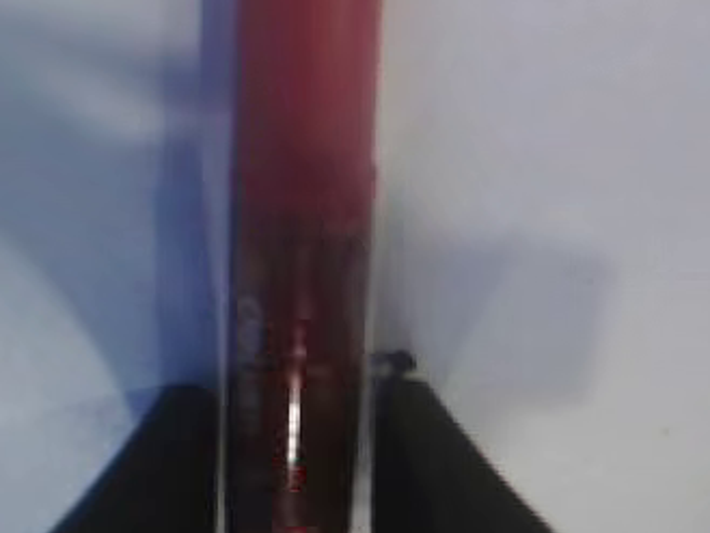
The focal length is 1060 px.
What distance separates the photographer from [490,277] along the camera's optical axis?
11.3 cm

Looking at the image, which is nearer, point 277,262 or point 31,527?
point 277,262

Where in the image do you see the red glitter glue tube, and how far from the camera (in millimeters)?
(298, 195), 88 millimeters

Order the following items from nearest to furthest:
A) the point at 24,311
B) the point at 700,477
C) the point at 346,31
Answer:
the point at 346,31
the point at 24,311
the point at 700,477

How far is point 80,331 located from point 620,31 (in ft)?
0.197

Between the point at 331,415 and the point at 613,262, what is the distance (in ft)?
0.118

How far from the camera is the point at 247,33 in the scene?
0.278ft

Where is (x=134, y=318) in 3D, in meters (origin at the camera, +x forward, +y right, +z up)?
(0.107, -0.022, -0.005)

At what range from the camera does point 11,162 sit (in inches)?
3.78

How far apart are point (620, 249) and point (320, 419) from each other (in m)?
0.038

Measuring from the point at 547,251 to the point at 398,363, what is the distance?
2.0 cm

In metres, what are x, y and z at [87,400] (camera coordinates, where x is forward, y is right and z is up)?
(0.111, -0.028, -0.014)

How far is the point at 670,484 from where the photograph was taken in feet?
0.434

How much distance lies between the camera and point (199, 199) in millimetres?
102

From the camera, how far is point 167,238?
10.3cm

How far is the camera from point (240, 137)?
0.089 metres

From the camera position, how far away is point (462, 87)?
0.101 meters

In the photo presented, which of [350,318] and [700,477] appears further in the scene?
[700,477]
